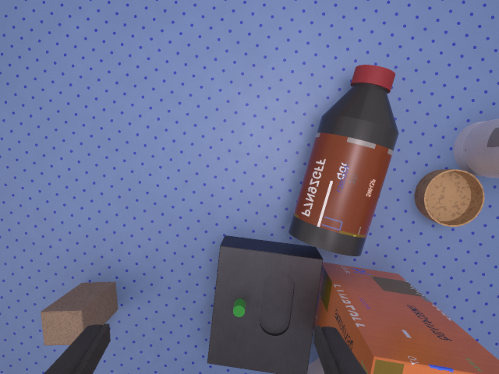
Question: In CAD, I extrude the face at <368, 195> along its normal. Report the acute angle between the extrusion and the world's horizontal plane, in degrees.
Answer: 59

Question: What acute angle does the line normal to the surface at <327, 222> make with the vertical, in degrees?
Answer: 17

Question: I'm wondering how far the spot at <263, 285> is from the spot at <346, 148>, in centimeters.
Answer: 12.5

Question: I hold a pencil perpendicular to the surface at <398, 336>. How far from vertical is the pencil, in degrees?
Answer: 90

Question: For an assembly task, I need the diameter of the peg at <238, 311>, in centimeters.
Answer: 0.9

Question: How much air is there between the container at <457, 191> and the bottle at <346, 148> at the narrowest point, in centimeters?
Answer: 3.9

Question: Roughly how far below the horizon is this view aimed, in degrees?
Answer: 85

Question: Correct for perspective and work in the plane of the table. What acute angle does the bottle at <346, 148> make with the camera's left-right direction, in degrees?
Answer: 75

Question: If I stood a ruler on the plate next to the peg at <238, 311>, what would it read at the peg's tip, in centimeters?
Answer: 1.3

